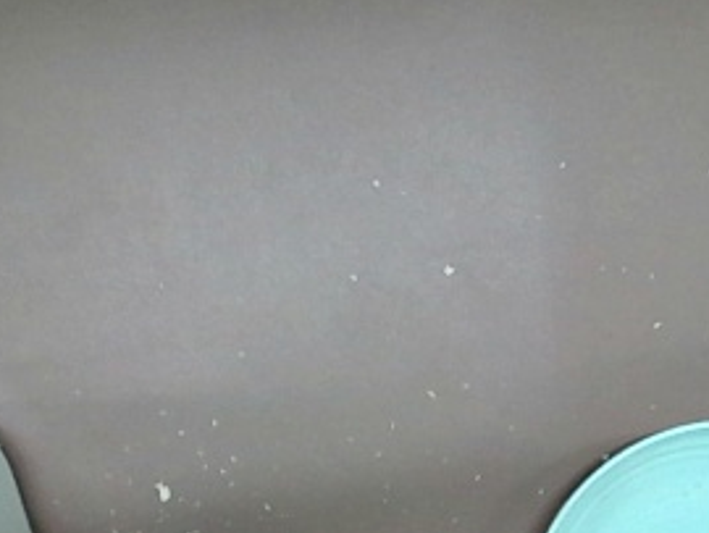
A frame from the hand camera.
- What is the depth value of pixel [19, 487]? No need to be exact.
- Maybe 50 centimetres.
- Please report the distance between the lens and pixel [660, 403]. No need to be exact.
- Roughly 52 centimetres from the viewpoint.
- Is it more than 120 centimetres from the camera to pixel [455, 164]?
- no
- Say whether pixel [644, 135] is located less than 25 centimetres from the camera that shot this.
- no
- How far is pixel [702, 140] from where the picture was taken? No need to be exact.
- Somewhere near 53 centimetres.
